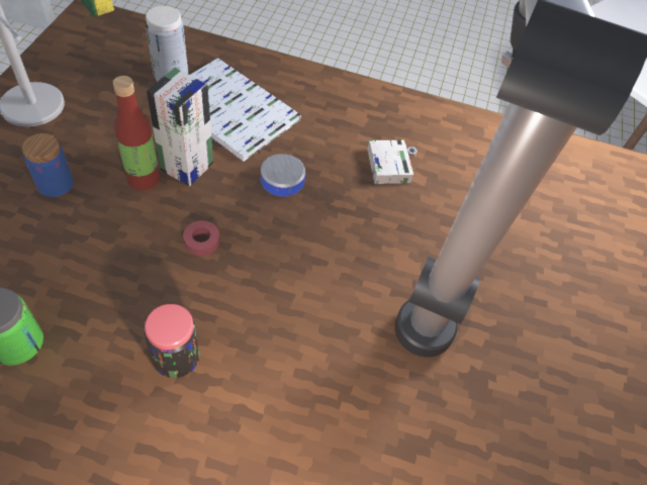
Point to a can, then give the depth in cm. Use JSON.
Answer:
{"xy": [282, 175], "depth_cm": 114.7}

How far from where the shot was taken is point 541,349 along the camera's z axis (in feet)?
3.373

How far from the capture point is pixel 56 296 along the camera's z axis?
3.269 ft

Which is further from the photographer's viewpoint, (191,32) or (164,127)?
(191,32)

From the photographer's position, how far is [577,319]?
1068 millimetres

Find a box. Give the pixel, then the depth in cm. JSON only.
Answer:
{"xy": [181, 125], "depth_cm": 102.8}

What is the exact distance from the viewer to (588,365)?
101.9cm

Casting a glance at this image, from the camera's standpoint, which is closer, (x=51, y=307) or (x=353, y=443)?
(x=353, y=443)

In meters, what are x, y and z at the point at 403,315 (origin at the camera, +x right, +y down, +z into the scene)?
(0.131, 0.120, 0.999)

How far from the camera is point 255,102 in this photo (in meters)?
1.281

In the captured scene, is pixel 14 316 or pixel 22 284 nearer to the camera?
pixel 14 316

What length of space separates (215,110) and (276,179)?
0.767 feet

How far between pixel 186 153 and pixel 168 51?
279 millimetres

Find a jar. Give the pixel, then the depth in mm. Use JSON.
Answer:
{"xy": [48, 165], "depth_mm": 1041}

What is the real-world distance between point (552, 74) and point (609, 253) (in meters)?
0.841

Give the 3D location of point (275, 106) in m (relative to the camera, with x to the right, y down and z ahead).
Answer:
(-0.101, -0.285, 1.280)

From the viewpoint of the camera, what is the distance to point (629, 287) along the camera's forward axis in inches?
44.08

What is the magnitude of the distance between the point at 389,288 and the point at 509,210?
477 millimetres

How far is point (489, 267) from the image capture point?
111.5 cm

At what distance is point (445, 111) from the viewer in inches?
52.99
